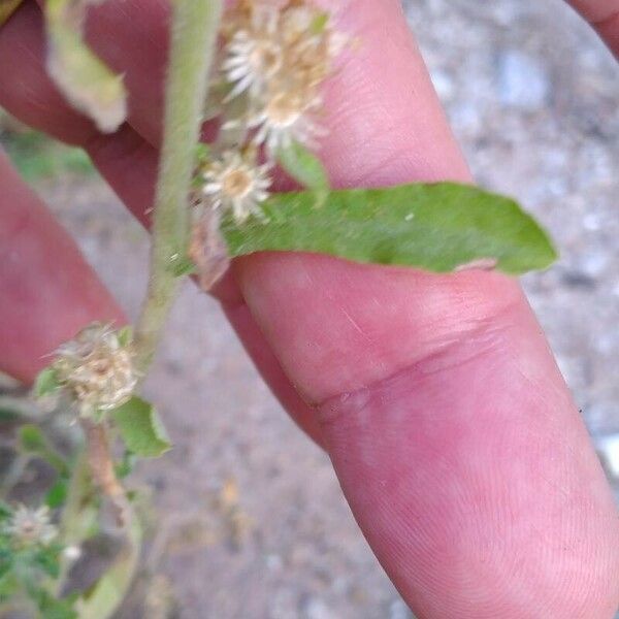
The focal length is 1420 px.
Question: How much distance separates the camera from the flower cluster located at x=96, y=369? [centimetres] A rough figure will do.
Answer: 11 cm

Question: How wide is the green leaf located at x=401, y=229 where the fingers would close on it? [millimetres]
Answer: 6 mm

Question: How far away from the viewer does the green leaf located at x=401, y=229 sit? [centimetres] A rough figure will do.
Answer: 12 cm

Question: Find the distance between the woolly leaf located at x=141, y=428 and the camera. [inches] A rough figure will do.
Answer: 5 in

